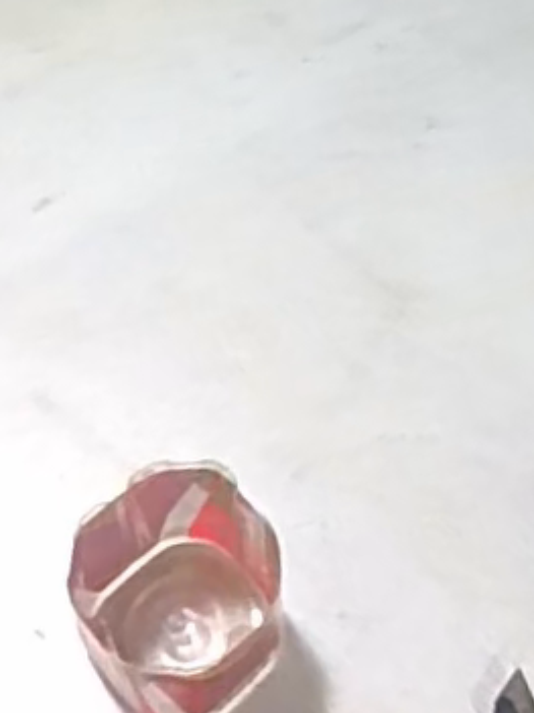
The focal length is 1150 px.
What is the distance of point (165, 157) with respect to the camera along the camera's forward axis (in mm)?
572

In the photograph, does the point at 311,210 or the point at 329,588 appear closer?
the point at 329,588

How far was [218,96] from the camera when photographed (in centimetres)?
59.0

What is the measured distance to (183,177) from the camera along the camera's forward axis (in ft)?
1.858

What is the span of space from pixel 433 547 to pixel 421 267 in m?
0.136

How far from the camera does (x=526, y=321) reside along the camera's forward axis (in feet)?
1.752

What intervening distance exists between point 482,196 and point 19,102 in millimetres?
241

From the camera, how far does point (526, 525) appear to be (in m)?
0.488

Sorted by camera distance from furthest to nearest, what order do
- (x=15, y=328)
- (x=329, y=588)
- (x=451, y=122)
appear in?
(x=451, y=122) → (x=15, y=328) → (x=329, y=588)

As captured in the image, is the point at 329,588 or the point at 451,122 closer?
the point at 329,588

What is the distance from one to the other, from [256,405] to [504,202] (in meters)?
0.168

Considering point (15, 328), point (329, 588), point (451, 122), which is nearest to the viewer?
point (329, 588)

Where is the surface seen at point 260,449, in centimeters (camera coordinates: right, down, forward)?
(-0.2, 3.9, 49.5)

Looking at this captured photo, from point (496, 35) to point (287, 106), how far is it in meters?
0.125

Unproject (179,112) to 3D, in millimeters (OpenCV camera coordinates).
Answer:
(-45, -126, 585)

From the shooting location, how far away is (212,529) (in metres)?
0.488

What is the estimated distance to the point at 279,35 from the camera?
607 mm

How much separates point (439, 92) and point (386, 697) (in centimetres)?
30.2

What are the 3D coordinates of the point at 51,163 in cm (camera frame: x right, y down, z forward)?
(-10.7, -9.6, 56.7)

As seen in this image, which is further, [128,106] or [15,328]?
[128,106]

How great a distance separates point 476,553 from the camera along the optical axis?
0.482m

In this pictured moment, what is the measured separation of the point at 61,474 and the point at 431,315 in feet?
0.592

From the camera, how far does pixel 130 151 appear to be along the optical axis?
0.573m
